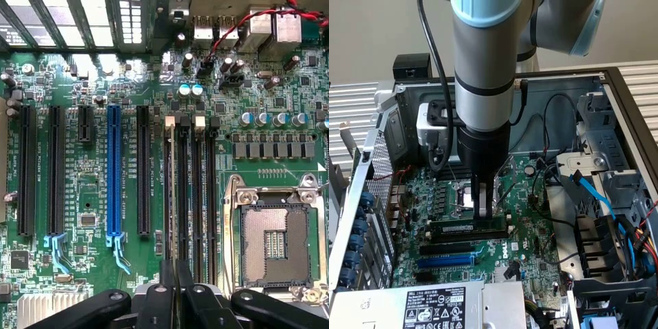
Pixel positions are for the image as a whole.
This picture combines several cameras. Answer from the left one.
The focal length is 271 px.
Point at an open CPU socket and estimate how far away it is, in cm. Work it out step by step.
Pixel: (276, 237)
Endpoints: (223, 243), (325, 243)
Size in the image = 325 - 223 = 102 px
Physical size ≈ 7.7 cm
Depth = focal length · physical size / size in the image = 271 · 7.7 / 102 = 20.5 cm
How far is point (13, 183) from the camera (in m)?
0.192
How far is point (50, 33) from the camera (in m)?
0.177
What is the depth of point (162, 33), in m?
0.201
